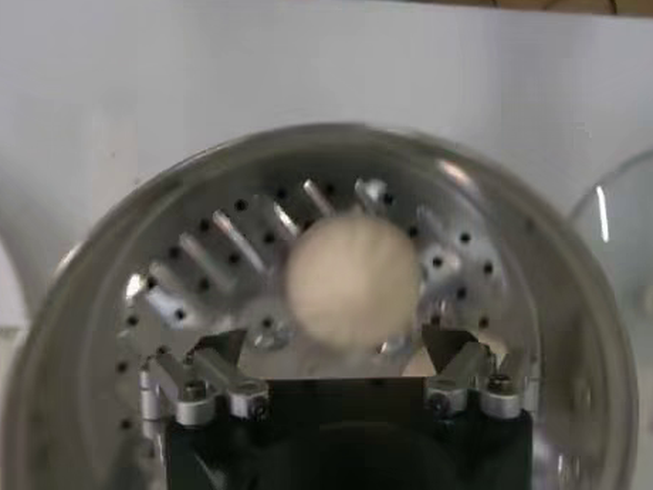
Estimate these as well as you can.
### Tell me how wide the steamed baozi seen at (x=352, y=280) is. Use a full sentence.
The steamed baozi seen at (x=352, y=280) is roughly 72 mm across.

